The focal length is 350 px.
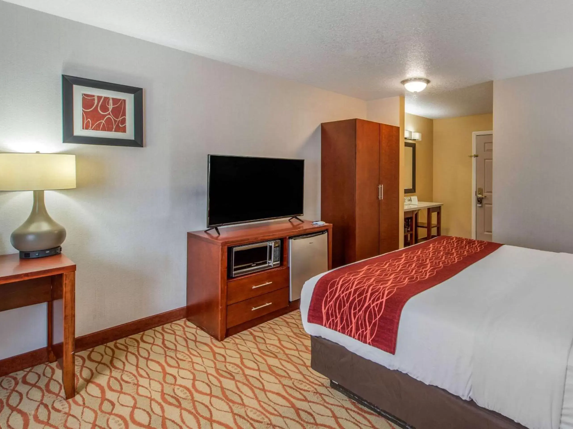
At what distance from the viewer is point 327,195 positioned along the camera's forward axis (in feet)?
14.5

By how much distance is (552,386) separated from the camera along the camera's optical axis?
1.28 metres

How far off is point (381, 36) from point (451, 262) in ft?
6.01

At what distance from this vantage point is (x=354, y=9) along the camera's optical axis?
2.32 m

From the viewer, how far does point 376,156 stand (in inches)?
173

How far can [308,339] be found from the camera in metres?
2.86

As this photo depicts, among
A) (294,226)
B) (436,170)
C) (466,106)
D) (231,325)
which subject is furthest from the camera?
(436,170)

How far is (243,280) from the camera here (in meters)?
2.94

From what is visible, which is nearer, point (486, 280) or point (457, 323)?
point (457, 323)

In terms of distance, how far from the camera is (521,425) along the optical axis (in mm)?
1376

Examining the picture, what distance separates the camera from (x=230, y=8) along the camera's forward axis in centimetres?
230

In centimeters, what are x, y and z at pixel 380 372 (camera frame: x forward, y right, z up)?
(181, 49, -83)

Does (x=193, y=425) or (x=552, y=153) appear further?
(x=552, y=153)

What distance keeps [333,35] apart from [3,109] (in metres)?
2.39

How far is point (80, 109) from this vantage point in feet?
8.39

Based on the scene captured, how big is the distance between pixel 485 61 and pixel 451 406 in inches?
125

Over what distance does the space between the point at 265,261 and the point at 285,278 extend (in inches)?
10.2

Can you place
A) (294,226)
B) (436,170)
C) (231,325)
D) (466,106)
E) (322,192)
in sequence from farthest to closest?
1. (436,170)
2. (466,106)
3. (322,192)
4. (294,226)
5. (231,325)

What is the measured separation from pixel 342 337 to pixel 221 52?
262 cm

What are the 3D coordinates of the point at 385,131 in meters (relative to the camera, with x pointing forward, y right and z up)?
(4.51, 1.29, 1.09)

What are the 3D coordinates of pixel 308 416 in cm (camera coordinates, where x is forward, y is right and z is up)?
(192, 12, -112)

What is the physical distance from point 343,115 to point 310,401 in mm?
3736

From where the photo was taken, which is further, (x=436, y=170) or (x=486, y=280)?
(x=436, y=170)
